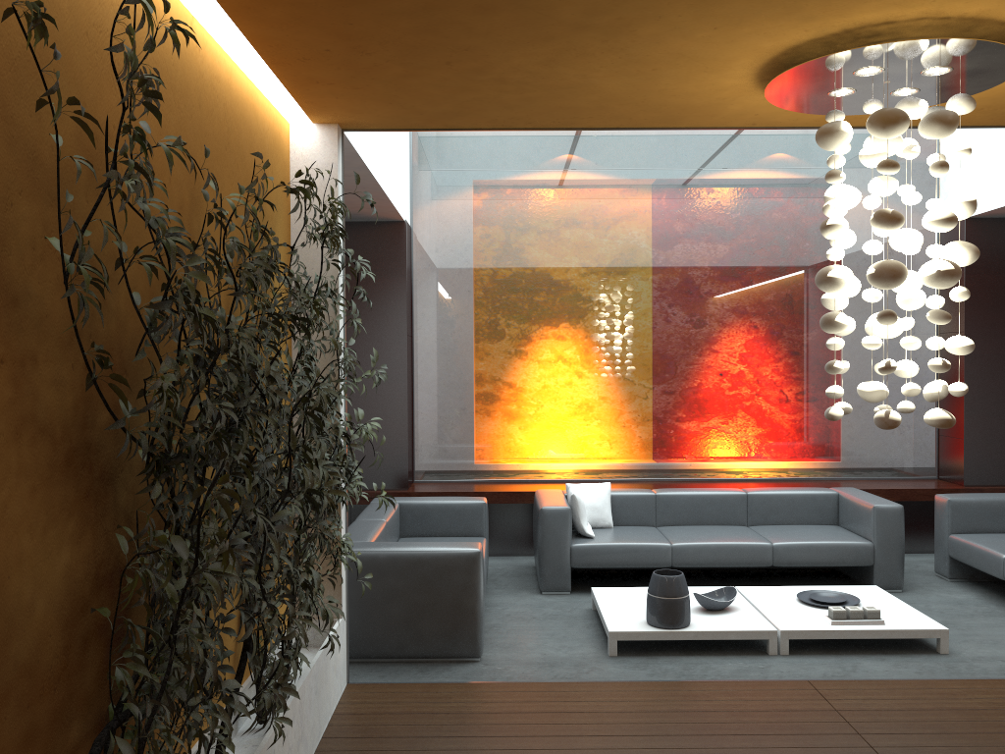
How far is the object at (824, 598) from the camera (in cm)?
574.8
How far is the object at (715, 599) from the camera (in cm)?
559.8
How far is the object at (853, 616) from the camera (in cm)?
529.8
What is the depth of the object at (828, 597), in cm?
574.8
